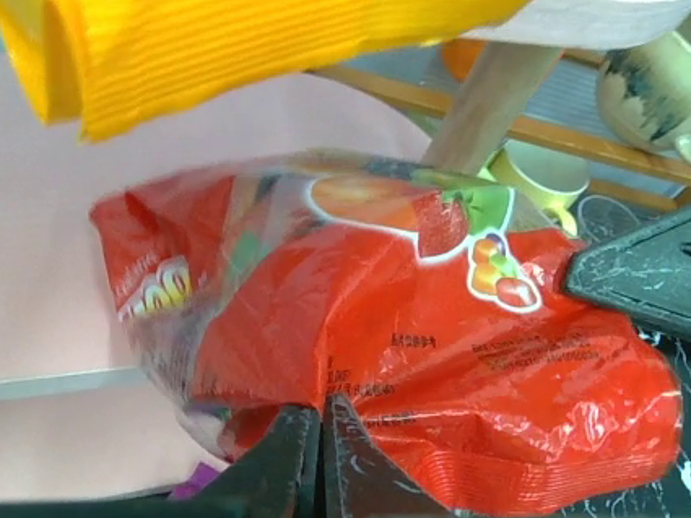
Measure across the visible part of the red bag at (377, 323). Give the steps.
Real span ≈ 18.0 cm
Opposite edges: (105, 262), (678, 391)
Span in the image = √((678 - 105)² + (391 - 262)²) = 587 px
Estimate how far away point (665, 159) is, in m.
0.506
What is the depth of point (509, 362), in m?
0.167
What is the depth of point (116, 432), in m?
0.392
